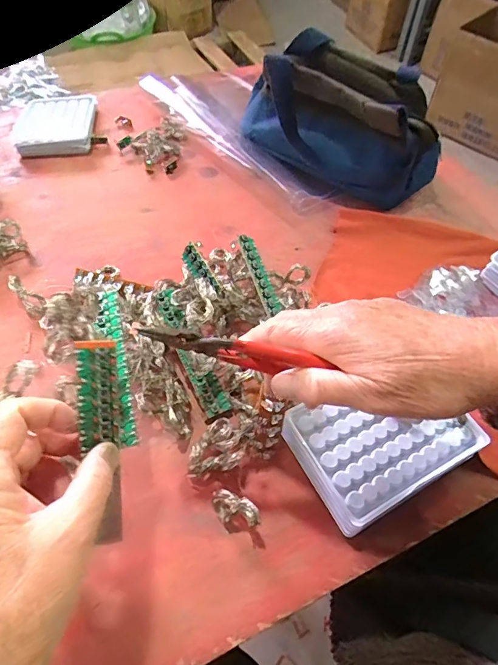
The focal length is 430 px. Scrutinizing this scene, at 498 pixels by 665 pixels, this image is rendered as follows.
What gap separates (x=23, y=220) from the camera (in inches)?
19.19

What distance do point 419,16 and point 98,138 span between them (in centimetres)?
187.5

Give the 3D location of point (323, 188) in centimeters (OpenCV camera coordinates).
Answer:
(9.2, -17.9, 53.6)

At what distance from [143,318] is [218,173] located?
286 mm

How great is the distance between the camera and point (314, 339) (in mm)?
239

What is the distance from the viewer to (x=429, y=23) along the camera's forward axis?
179.2cm

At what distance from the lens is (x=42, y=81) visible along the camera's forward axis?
4.055 ft

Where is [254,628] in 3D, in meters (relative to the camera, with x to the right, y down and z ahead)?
(0.003, 0.191, 0.280)

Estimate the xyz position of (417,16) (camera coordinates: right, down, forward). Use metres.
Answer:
(0.711, -1.331, 1.828)

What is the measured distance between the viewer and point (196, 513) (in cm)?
31.7

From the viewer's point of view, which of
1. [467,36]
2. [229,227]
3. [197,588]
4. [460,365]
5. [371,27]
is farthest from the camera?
[371,27]

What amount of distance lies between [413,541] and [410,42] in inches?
86.16

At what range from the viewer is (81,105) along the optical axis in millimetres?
620

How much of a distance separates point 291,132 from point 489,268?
0.272 m

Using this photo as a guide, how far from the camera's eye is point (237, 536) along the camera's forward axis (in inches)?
12.17

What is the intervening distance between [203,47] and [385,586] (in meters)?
1.993

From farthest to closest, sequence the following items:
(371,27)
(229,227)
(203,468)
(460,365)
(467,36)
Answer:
1. (371,27)
2. (467,36)
3. (229,227)
4. (203,468)
5. (460,365)

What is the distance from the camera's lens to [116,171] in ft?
1.793

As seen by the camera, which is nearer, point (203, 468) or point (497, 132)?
point (203, 468)

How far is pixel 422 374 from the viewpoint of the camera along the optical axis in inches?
8.52

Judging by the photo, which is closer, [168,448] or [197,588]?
[197,588]

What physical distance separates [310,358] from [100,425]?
0.124 meters

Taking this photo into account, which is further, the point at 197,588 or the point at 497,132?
the point at 497,132
